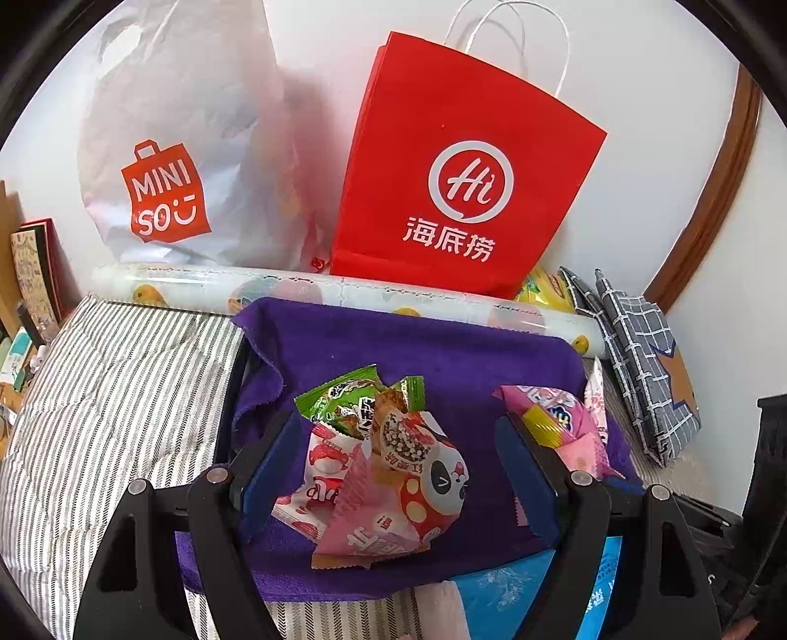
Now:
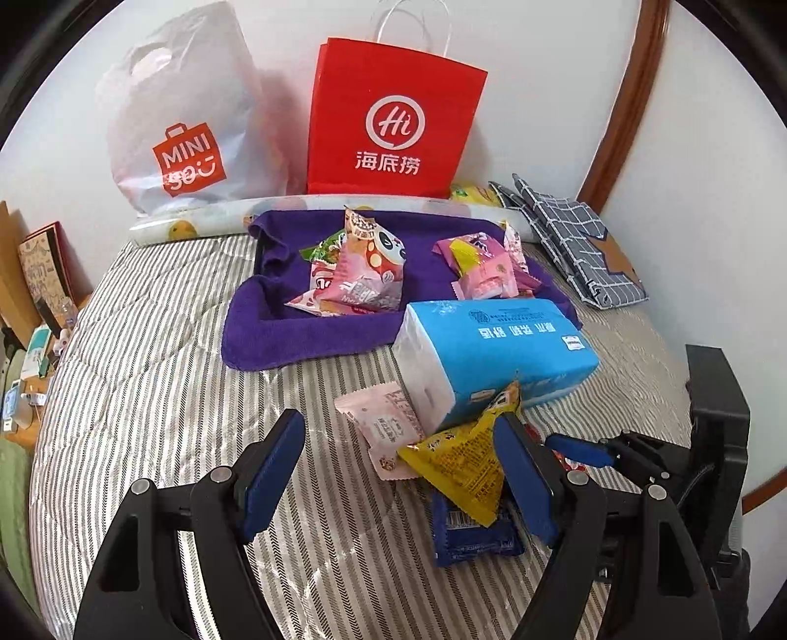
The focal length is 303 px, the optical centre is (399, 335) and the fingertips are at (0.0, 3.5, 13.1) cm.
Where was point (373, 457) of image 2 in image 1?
out of view
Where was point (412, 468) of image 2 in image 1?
out of view
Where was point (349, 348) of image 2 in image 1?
[355, 597]
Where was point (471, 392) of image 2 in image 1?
out of view
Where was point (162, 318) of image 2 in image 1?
[105, 450]
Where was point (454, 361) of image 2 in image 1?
out of view
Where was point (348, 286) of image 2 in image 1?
[362, 542]
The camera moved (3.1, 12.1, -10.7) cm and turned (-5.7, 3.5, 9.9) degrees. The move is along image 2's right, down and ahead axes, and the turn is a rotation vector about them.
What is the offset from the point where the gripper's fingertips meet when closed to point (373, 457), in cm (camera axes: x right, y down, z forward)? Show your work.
In image 1: out of view, so can't triangulate
Depth by eye ≈ 17.4 cm
Right of the camera ≈ -1.6 cm
Down from the camera ≈ 7.4 cm
From the fingertips = (right, down, depth) − fingertips = (-1.6, 7.4, 17.4) − (0.0, 3.5, 13.1) = (-1.6, 3.9, 4.3) cm
Between the fingers? no
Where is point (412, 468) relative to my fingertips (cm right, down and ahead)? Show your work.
In image 1: out of view, so can't triangulate
Depth by eye ≈ 17.3 cm
Right of the camera ≈ 0.8 cm
Down from the camera ≈ 8.2 cm
From the fingertips = (right, down, depth) − fingertips = (0.8, 8.2, 17.3) − (0.0, 3.5, 13.1) = (0.8, 4.7, 4.2) cm
Between the fingers? no
